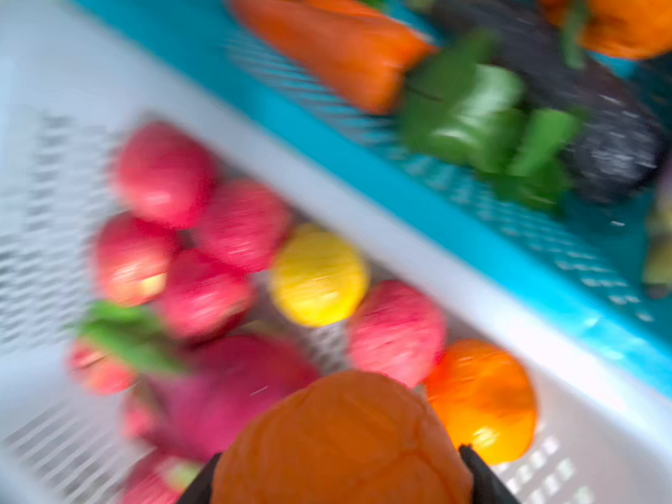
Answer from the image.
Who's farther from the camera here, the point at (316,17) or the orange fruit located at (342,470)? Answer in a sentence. Between the point at (316,17) and the orange fruit located at (342,470), the one lying at greater depth is the point at (316,17).
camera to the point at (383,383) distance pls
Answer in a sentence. The range from the camera to the point at (383,383) is 8.3 cm.
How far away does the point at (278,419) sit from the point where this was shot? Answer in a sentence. In this image, the depth of the point at (278,419) is roughly 7.6 cm.
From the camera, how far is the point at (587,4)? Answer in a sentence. Measured from the camera, the point at (587,4) is 14.5 cm away.
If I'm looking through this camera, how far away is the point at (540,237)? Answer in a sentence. From the viewpoint of this photo, the point at (540,237) is 13.9 cm away.
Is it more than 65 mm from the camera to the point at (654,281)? yes
